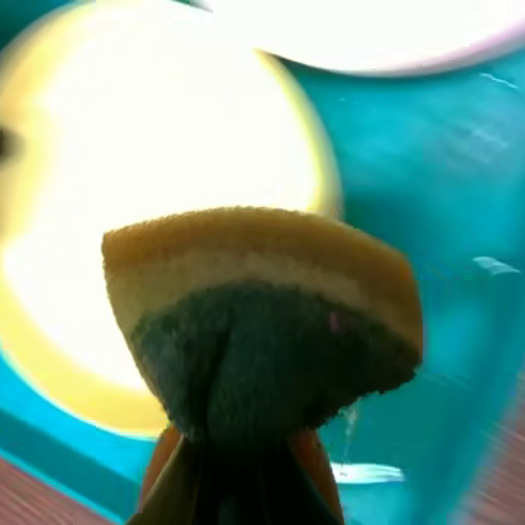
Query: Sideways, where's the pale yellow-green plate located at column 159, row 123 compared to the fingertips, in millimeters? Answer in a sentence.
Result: The sideways correction needed to align the end effector with the pale yellow-green plate located at column 159, row 123 is 33 mm to the left.
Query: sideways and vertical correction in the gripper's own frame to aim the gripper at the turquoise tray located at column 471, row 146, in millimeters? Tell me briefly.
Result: Go 86 mm to the right and 38 mm up.
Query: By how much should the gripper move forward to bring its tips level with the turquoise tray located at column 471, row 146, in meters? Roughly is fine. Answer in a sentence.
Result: The along-axis distance from the fingertips to the turquoise tray located at column 471, row 146 works out to 0.10 m.
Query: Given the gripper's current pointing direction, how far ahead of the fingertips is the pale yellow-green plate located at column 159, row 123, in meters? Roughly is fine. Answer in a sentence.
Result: The approach-axis offset between the TCP and the pale yellow-green plate located at column 159, row 123 is 0.14 m.
